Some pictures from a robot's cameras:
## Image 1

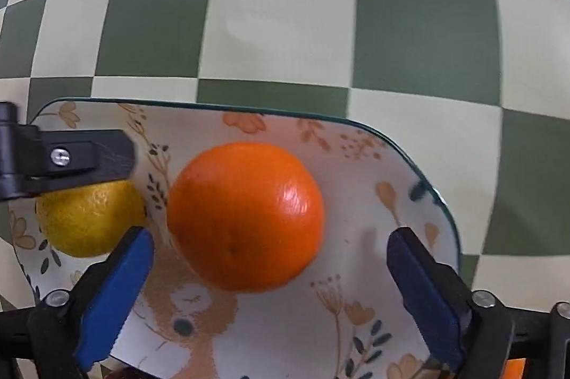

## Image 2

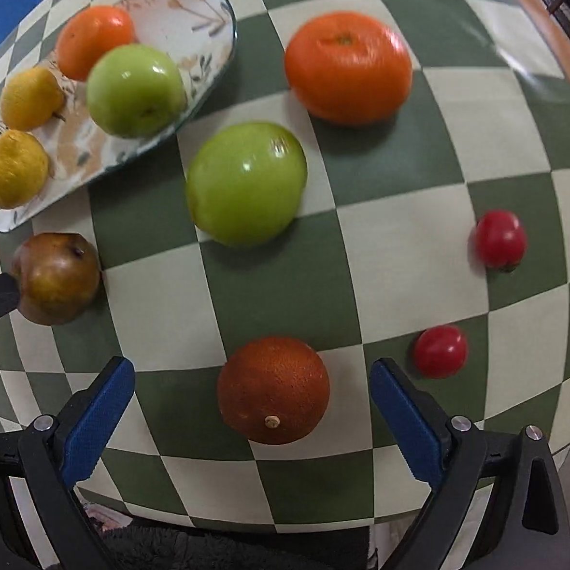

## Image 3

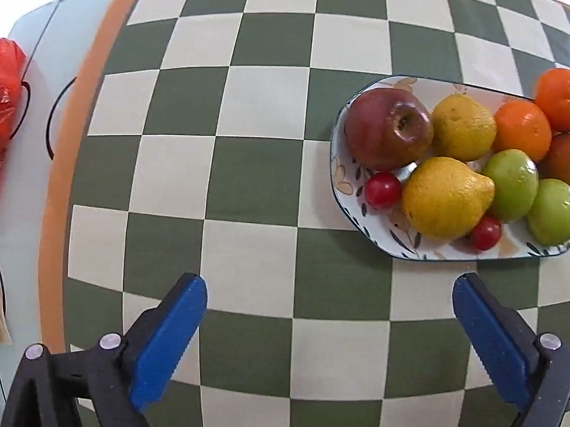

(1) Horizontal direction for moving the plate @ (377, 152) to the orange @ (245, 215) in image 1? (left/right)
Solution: Left.
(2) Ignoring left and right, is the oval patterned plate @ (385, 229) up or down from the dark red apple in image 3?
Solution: Down.
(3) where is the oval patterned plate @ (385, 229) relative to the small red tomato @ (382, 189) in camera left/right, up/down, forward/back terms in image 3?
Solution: 0.5 centimetres right, 3.0 centimetres down and 1.2 centimetres forward.
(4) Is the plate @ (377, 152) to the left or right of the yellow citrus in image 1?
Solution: Right.
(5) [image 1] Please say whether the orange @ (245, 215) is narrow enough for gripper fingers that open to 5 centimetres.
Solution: Nope.
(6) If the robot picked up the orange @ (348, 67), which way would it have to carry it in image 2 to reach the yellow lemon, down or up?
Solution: Down.
